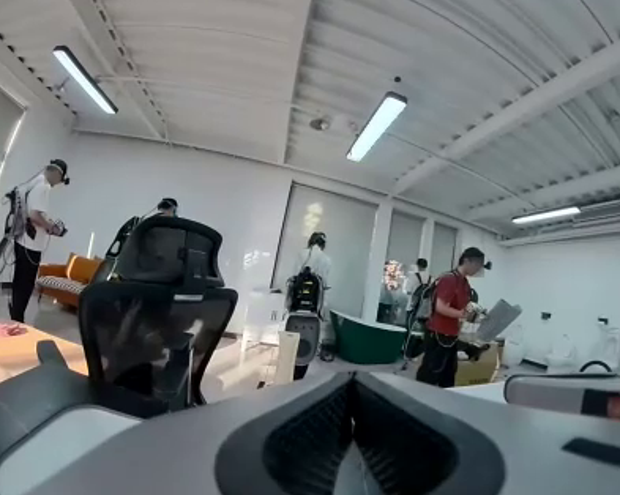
> Which is more close to camera, the spot at (x=322, y=107) or the small pale cup near (x=284, y=357)?
the small pale cup near (x=284, y=357)
> 1m — is the black office chair near (x=156, y=303) closer than that to the camera? Reply YES or NO.
YES
> Work out how far the small pale cup near (x=284, y=357) is from the black office chair near (x=156, y=303).
around 0.36m
> Looking at this photo, is the spot at (x=425, y=93) farther from the camera than the spot at (x=160, y=161)? Reply YES or NO.
NO
> Which is further into the scene, the spot at (x=475, y=57) or the spot at (x=338, y=297)?
the spot at (x=338, y=297)
> Pick the nearer of the spot at (x=265, y=155) and the spot at (x=428, y=92).
the spot at (x=428, y=92)
